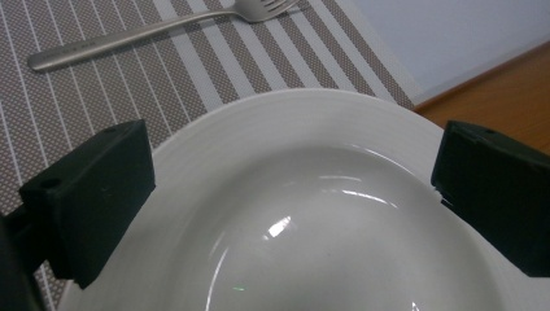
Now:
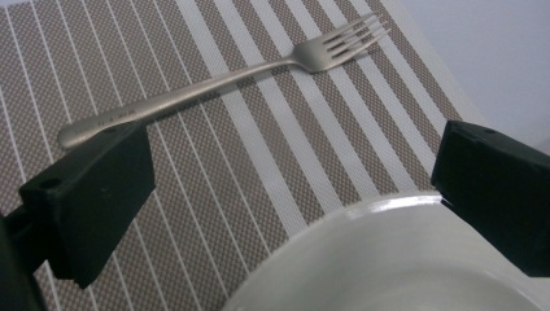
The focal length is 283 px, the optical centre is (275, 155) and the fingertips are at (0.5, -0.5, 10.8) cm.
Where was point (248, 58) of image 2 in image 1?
[194, 7]
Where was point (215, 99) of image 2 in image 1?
[166, 40]
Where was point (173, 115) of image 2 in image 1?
[129, 50]
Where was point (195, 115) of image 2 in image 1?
[148, 52]
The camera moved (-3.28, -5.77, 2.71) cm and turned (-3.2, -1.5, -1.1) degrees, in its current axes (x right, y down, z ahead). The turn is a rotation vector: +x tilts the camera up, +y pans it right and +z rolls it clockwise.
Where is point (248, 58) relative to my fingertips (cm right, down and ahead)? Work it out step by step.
Same point in image 1: (194, 7)
Lens distortion: small
Corrected for the turn = (194, 7) rotated by (3.2, 1.5, 1.1) degrees = (203, -14)
Shift in y = -14 − 58 = -72 px
Pixels from centre = -14 − 155 = -169 px
Depth = (focal length × move down − pixels from centre × move ahead) ÷ shift = (283 × (-5.77) − (-169) × 2.71) ÷ (-72) = (-1632.91 − (-457.99)) ÷ (-72) = -1174.92 ÷ (-72) = 16.3 cm
Right of the camera = (x − centre x) × depth ÷ focal length = (248 − 275) × 16.3 ÷ 283 = -1.6 cm
Down from the camera = (y − centre y) × depth ÷ focal length = (58 − 155) × 16.3 ÷ 283 = -5.6 cm
Offset = (right, down, depth) − fingertips = (-1.6, -5.6, 16.3) − (0.5, -0.5, 10.8) = (-2.1, -5.1, 5.5) cm
Between the fingers? no
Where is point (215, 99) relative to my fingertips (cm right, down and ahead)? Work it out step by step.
Same point in image 1: (166, 40)
Lens distortion: small
Corrected for the turn = (166, 40) rotated by (3.2, 1.5, 1.1) degrees = (174, 20)
Shift in y = 20 − 99 = -79 px
Pixels from centre = 20 − 155 = -135 px
Depth = (focal length × move down − pixels from centre × move ahead) ÷ shift = (283 × (-5.77) − (-135) × 2.71) ÷ (-79) = (-1632.91 − (-365.85)) ÷ (-79) = -1267.06 ÷ (-79) = 16.0 cm
Right of the camera = (x − centre x) × depth ÷ focal length = (215 − 275) × 16.0 ÷ 283 = -3.4 cm
Down from the camera = (y − centre y) × depth ÷ focal length = (99 − 155) × 16.0 ÷ 283 = -3.2 cm
Offset = (right, down, depth) − fingertips = (-3.4, -3.2, 16.0) − (0.5, -0.5, 10.8) = (-3.9, -2.7, 5.2) cm
Between the fingers? no
